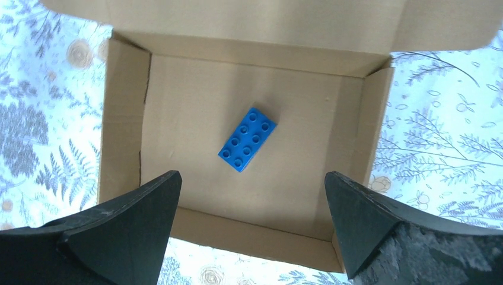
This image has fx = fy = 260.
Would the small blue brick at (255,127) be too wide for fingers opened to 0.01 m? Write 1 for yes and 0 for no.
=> 1
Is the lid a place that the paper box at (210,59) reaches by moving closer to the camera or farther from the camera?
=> closer
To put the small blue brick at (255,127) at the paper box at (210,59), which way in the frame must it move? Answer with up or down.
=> up
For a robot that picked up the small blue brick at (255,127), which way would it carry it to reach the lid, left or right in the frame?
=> right
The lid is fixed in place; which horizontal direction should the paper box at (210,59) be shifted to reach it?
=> right
